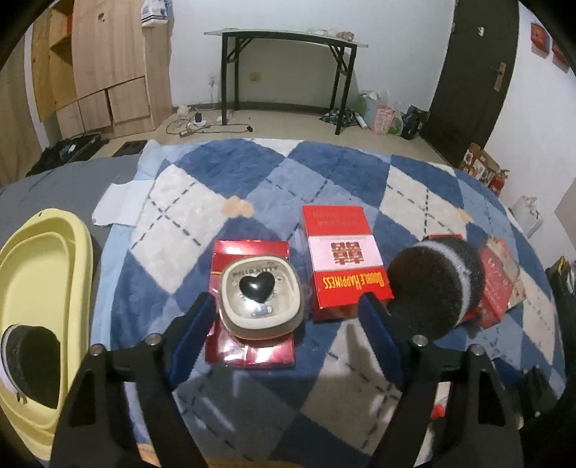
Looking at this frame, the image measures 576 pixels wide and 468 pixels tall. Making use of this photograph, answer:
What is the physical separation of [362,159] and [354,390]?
0.879 feet

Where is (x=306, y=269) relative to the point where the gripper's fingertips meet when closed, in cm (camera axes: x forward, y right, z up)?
(4.2, 1.7, 1.0)

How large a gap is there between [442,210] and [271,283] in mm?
250

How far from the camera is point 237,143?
10.92 inches

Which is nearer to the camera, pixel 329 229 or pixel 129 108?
pixel 329 229

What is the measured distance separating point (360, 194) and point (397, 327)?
0.18 m

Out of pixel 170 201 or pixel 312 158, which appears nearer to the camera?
pixel 170 201

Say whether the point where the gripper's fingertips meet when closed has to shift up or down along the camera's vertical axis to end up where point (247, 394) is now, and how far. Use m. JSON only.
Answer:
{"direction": "down", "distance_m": 0.069}

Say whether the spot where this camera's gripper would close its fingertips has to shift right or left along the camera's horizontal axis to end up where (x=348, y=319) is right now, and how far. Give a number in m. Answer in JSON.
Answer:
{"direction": "right", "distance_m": 0.048}

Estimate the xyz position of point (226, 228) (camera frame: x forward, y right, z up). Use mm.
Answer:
(193, -52, 8)

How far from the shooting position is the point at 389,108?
1.47 meters

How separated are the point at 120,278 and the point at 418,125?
7.696 ft

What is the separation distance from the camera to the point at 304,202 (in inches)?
8.62

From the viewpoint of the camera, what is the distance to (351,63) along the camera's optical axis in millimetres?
1035

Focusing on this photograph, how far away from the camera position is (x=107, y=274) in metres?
0.15

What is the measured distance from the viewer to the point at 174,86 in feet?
4.67

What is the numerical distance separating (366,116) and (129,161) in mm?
1864

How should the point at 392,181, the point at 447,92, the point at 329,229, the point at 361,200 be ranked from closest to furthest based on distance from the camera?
1. the point at 329,229
2. the point at 361,200
3. the point at 392,181
4. the point at 447,92

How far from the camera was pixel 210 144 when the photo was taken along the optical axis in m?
0.27

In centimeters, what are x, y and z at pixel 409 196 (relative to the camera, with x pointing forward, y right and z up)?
(24.1, 15.2, 5.0)

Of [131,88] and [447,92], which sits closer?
[131,88]

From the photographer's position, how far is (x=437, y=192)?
0.25 meters

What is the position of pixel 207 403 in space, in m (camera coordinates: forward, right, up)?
(0.111, -0.053, -0.111)

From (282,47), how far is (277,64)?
0.552 feet

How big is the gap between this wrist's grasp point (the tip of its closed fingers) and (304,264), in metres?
0.05

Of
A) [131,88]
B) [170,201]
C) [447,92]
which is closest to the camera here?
[170,201]

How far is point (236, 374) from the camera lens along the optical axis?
0.415ft
